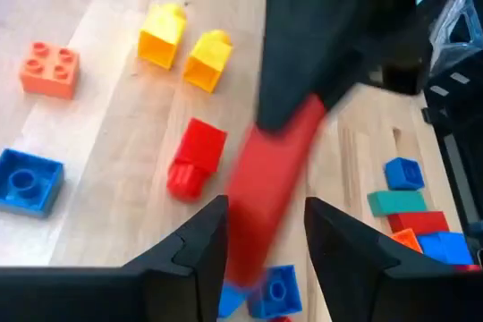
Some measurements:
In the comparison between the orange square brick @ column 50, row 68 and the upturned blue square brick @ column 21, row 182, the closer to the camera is the upturned blue square brick.
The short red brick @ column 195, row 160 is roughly 3 cm across.
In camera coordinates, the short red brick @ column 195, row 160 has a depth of 21 cm.
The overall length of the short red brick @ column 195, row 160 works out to 6 cm.
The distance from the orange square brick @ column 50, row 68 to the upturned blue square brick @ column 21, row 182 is 8 cm.
